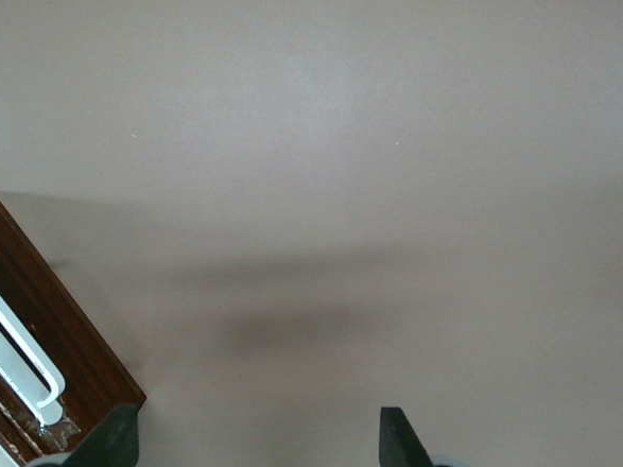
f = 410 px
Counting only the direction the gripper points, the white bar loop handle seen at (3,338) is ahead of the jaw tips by 243mm.
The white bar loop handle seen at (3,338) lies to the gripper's left.
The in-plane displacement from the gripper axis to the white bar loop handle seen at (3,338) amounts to 272mm to the left and 67mm down.
